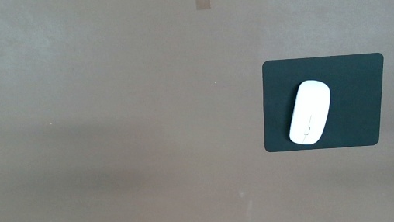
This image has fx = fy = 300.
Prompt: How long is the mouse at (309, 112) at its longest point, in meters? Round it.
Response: 0.11

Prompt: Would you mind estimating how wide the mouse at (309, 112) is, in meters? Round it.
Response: 0.06

